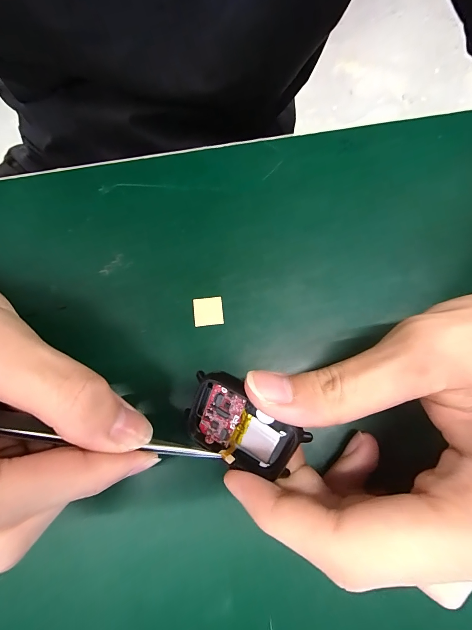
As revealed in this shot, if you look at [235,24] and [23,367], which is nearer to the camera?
[23,367]

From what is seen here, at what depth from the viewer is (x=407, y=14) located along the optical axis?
1.387m

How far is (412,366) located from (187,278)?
11.5 cm

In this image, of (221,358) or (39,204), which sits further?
(39,204)

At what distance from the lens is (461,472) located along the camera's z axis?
75mm

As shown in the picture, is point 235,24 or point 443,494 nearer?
point 443,494

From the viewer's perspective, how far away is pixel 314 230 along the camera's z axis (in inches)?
6.63

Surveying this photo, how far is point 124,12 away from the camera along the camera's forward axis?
0.198 m

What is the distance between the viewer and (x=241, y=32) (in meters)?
0.205

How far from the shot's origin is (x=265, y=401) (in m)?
0.096

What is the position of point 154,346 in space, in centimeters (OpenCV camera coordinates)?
(-4.3, 1.7, 15.0)

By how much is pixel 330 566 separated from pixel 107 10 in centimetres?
32.3

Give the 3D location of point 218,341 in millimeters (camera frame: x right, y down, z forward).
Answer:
(-9, 14, 152)

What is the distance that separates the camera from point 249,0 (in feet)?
0.623

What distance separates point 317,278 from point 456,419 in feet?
0.300

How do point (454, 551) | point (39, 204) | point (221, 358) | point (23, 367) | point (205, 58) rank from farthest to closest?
point (205, 58) > point (39, 204) > point (221, 358) > point (23, 367) > point (454, 551)

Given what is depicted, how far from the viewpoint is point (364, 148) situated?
0.594 ft

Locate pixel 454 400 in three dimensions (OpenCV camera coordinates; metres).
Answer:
(0.069, 0.027, 0.091)

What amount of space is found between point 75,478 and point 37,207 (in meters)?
0.158

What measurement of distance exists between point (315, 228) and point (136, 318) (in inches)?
4.51

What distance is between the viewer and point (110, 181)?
17.9 centimetres

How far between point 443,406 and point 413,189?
0.143 m

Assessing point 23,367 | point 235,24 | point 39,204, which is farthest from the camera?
point 235,24
